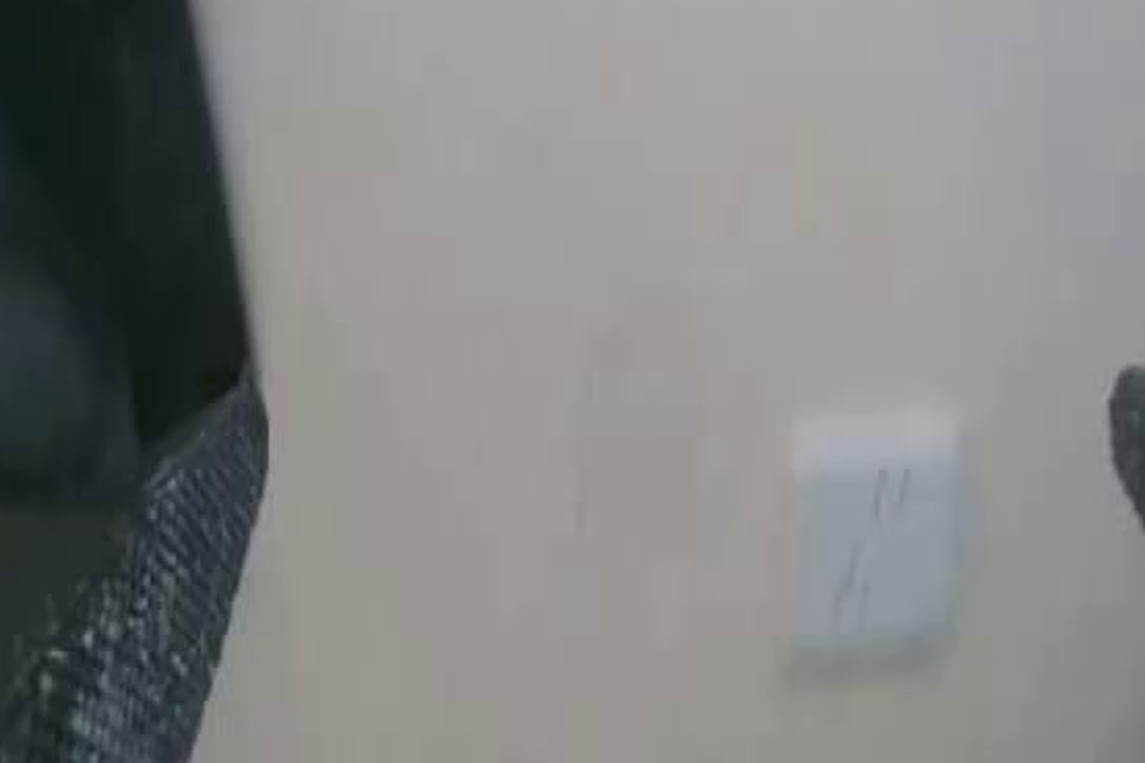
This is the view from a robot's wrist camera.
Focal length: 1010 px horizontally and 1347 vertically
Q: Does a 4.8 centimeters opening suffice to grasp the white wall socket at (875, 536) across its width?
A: Nope.
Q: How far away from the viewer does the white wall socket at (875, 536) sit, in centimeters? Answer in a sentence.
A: Measured from the camera, the white wall socket at (875, 536) is 50.8 centimeters away.
